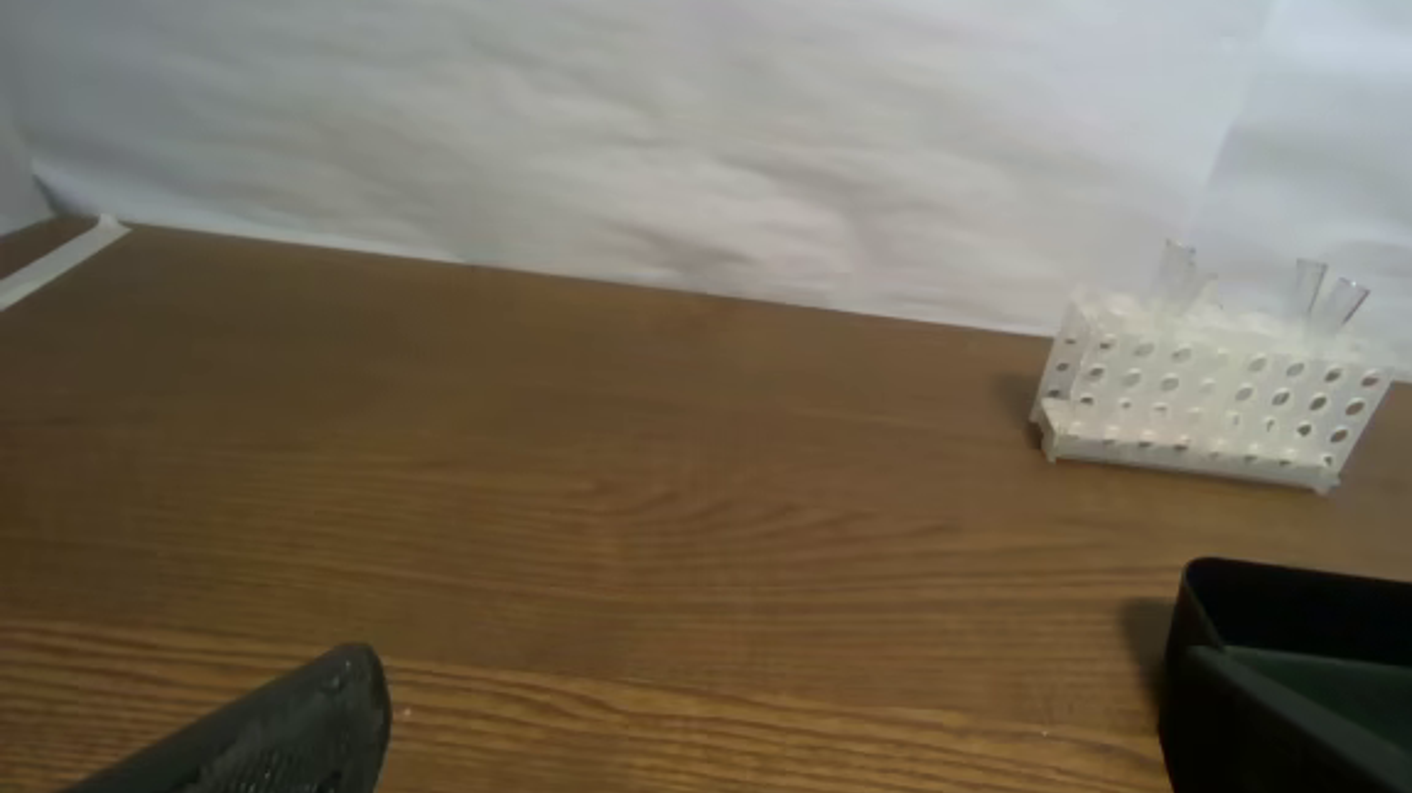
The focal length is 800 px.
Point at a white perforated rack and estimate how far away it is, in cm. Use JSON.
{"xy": [1204, 391], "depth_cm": 46.0}
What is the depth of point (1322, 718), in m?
0.076
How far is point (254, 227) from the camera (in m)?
0.631
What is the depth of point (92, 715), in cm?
26.8
